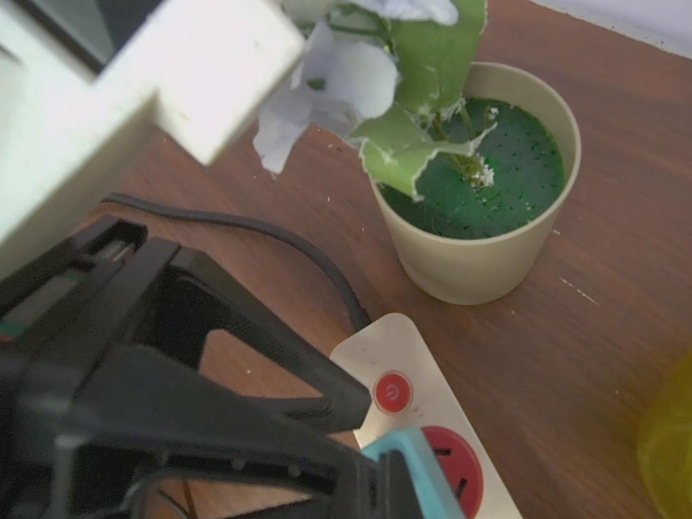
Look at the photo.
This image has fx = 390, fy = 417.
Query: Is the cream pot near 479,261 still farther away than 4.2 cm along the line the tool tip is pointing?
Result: yes
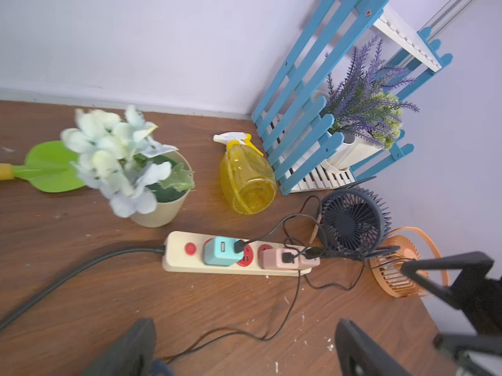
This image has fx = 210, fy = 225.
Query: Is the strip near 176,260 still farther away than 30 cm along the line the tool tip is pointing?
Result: no
